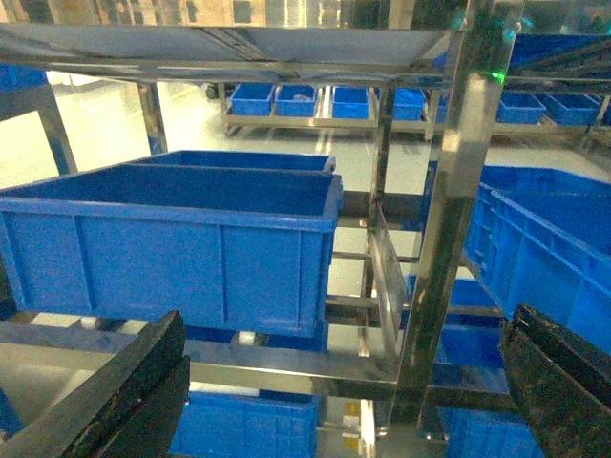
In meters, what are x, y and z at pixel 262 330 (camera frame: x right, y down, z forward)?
(-0.069, 0.124, 0.515)

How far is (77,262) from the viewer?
0.507 m

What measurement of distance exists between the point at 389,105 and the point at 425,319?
730 mm

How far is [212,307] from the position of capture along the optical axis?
0.510 metres

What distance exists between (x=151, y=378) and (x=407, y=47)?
0.395 m

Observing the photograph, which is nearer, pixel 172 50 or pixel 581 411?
pixel 581 411

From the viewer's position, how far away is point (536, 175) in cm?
106.4

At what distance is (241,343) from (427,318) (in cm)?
25.3

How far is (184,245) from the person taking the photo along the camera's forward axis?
0.480 metres

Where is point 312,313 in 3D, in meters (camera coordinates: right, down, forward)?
(-0.001, 0.098, 0.502)

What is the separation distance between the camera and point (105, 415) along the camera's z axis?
0.068 m

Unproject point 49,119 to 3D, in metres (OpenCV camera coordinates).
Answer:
(-0.737, -0.330, 1.071)

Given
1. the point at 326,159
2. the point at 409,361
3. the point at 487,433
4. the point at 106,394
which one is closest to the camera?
the point at 106,394

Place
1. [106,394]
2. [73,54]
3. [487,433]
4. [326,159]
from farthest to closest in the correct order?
[326,159], [487,433], [73,54], [106,394]

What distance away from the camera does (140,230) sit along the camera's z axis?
0.479m

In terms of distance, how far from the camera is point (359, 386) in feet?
1.513

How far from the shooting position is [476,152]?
0.314m

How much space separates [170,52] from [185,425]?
0.673 m

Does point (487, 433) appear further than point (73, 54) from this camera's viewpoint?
Yes

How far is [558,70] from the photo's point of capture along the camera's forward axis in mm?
521

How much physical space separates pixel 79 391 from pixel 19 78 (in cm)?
118.4

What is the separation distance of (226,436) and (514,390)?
2.566 ft

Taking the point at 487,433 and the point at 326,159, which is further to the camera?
the point at 326,159
